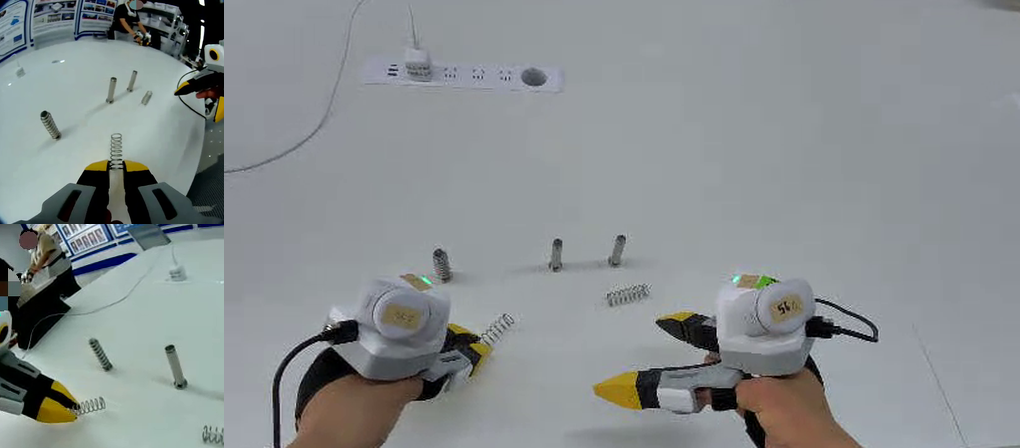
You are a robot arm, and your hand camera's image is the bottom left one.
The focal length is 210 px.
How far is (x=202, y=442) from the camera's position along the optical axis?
168 mm

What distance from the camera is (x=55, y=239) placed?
3.732 metres

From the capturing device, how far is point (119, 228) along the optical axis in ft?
8.717

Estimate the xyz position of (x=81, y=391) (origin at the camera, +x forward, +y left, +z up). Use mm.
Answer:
(317, 47, -84)

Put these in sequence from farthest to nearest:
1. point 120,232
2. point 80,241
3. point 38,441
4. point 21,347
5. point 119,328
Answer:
1. point 80,241
2. point 120,232
3. point 21,347
4. point 119,328
5. point 38,441

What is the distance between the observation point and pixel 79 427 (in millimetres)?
253

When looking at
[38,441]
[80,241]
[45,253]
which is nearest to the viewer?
[38,441]

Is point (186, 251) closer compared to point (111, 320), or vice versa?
point (111, 320)

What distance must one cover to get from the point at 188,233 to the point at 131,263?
1.535m

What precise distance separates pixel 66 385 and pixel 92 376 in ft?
0.169

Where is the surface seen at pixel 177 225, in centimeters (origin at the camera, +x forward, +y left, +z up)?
(209.8, -70.2, 129.4)

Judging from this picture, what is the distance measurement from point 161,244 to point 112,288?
159.4cm

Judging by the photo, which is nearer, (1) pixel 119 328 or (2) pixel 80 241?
(1) pixel 119 328

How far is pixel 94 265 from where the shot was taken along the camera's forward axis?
137.92 inches

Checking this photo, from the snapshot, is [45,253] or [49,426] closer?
[49,426]

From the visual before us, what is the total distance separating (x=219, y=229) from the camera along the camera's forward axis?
1782 millimetres

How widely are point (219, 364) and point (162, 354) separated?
0.297ft

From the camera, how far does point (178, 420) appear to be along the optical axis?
0.662 feet

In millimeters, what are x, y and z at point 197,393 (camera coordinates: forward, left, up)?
(221, -98, -62)

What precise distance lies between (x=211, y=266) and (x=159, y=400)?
0.497 m

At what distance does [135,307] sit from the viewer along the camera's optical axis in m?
0.503

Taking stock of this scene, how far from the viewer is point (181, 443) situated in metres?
0.177

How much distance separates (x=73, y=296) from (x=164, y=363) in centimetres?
66.7
